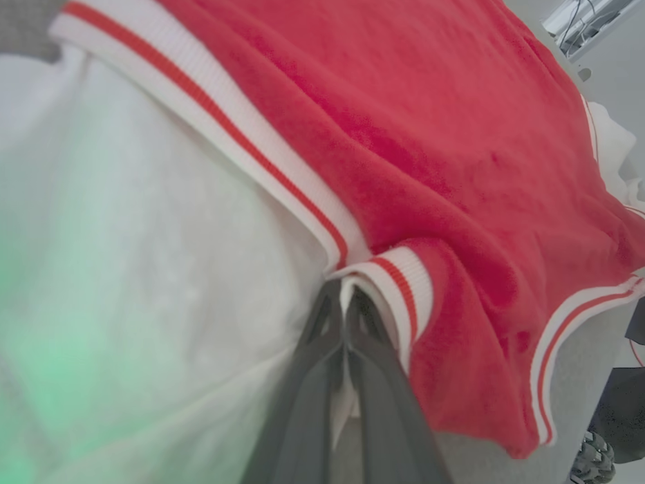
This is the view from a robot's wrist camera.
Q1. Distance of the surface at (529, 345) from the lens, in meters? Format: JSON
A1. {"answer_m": 0.15}

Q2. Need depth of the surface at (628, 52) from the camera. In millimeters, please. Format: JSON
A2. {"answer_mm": 1010}

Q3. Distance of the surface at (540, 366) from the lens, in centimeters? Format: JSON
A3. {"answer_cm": 15}

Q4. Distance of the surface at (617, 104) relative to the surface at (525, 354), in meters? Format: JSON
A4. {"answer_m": 1.45}

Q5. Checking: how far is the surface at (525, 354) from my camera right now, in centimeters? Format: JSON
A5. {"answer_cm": 14}

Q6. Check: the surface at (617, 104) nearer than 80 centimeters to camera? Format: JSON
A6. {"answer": false}

